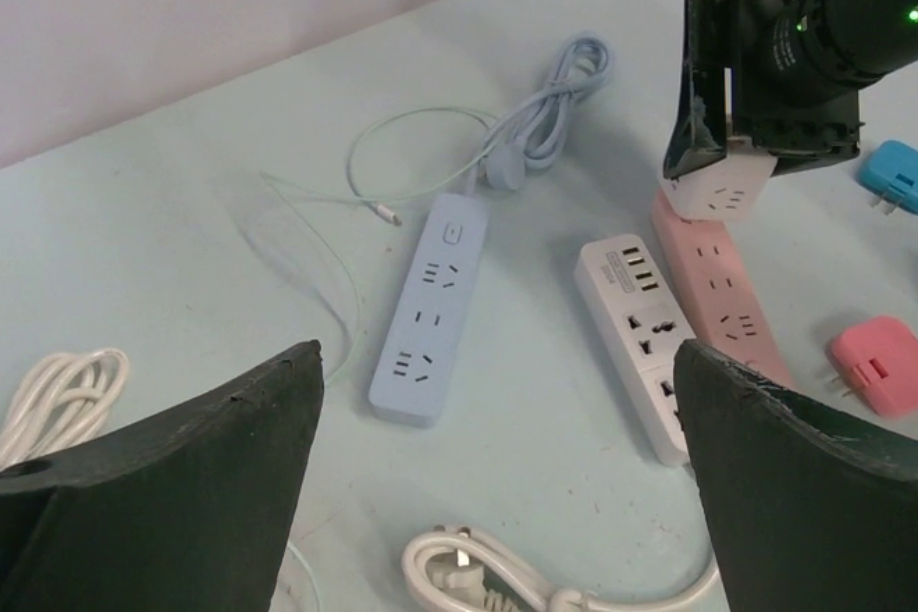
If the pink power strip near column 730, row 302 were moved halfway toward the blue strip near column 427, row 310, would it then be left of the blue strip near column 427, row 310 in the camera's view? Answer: no
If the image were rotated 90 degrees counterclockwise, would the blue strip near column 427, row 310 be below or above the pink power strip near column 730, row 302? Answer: below
